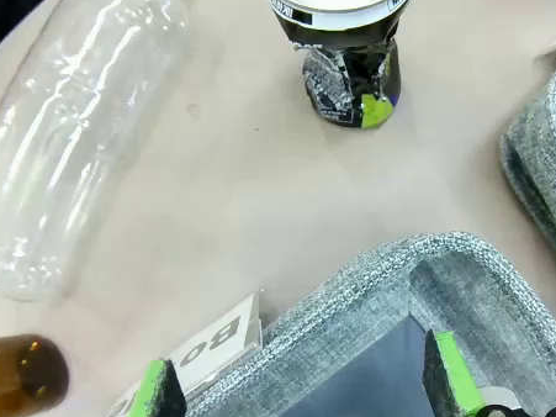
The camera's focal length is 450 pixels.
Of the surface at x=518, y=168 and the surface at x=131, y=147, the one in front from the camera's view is the surface at x=518, y=168.
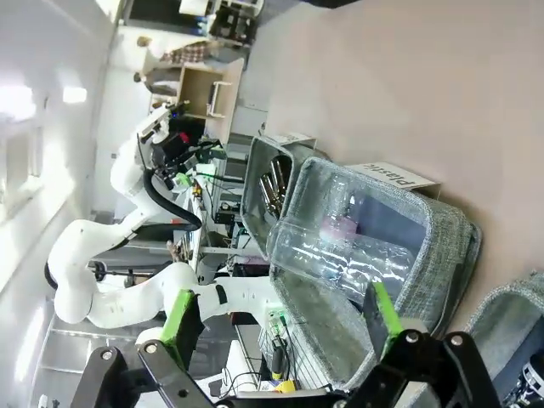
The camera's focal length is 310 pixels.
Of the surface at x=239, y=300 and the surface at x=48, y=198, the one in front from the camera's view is the surface at x=239, y=300.
